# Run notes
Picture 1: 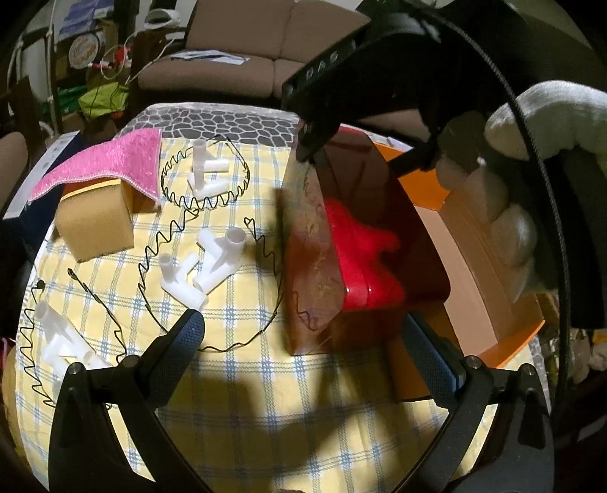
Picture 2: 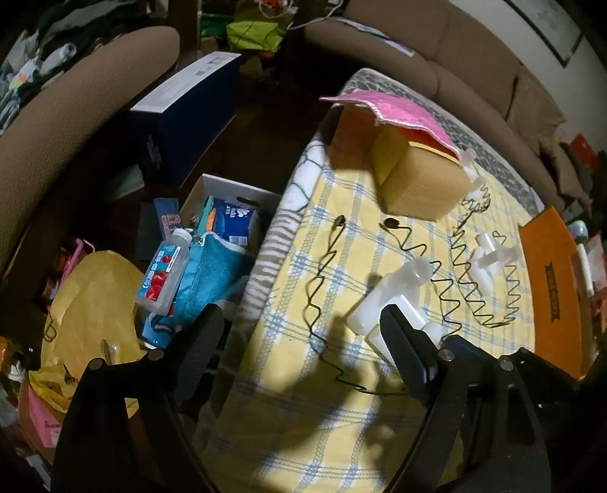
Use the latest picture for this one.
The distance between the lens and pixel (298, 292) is six inches.
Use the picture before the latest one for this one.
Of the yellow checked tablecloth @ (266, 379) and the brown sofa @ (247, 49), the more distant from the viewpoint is the brown sofa.
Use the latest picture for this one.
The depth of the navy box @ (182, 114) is eighteen inches.
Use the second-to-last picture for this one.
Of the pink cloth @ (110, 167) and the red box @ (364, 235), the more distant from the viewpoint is the pink cloth.
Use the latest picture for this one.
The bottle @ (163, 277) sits fourteen inches from the camera.
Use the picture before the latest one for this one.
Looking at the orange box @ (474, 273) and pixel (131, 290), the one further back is the orange box @ (474, 273).
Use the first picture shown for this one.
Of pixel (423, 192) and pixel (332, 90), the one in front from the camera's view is pixel (332, 90).
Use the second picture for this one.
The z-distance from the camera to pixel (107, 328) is eleven inches.
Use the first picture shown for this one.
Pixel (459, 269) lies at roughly thirteen inches from the camera.
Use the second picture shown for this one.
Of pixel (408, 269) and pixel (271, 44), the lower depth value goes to pixel (408, 269).
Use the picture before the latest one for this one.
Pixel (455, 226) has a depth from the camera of fifteen inches.
